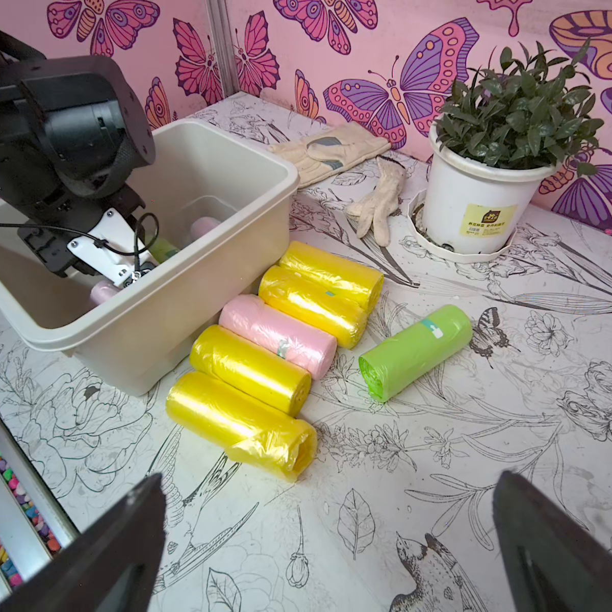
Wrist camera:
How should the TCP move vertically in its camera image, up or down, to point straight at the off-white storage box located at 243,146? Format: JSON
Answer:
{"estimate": "up"}
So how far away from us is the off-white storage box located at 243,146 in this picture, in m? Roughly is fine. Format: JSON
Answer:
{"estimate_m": 0.42}
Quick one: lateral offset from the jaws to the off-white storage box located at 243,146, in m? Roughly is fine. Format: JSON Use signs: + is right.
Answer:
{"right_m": -0.11}
